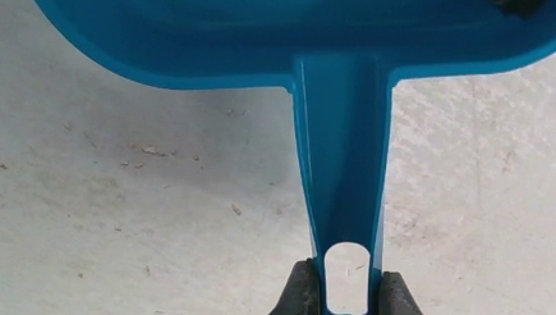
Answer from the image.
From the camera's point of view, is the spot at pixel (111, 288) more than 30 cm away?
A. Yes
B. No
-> B. No
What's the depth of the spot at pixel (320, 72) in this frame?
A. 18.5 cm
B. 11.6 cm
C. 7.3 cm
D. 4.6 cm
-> B. 11.6 cm
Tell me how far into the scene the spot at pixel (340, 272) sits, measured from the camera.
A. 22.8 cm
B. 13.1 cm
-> B. 13.1 cm
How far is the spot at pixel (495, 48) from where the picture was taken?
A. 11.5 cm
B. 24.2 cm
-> A. 11.5 cm
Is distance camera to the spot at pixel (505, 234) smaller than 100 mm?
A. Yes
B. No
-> B. No
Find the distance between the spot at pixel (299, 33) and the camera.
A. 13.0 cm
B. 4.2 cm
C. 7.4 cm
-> A. 13.0 cm
